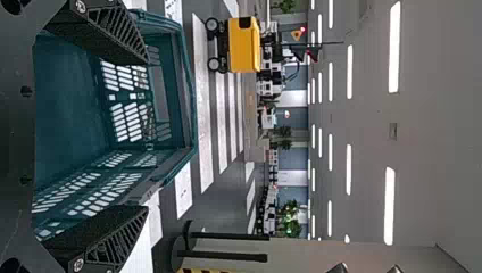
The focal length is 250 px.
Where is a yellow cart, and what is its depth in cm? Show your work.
Location: (234, 31)
Endpoints: (232, 19), (234, 72)
Apparent size = sqrt((234 - 232)**2 + (72 - 19)**2) = 53 px
Physical size ~ 70.6 cm
Distance from the camera = focal length * physical size / apparent size = 250 * 70.6 / 53 = 333.0 cm
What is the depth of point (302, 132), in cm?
1348.7
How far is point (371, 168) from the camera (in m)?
4.621
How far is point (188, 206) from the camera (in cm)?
271.6
